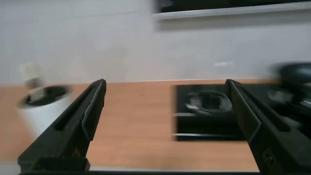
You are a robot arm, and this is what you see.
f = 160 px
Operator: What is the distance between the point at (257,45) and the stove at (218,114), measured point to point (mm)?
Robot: Roughly 512 mm in a straight line.
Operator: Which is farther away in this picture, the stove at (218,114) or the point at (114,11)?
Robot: I think the point at (114,11).
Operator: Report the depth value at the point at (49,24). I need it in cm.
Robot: Its depth is about 85.0 cm.
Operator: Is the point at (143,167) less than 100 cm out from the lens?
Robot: Yep
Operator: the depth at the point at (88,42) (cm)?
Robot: I'd estimate 88.5 cm.
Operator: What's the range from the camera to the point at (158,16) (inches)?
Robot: It's about 28.5 in away.
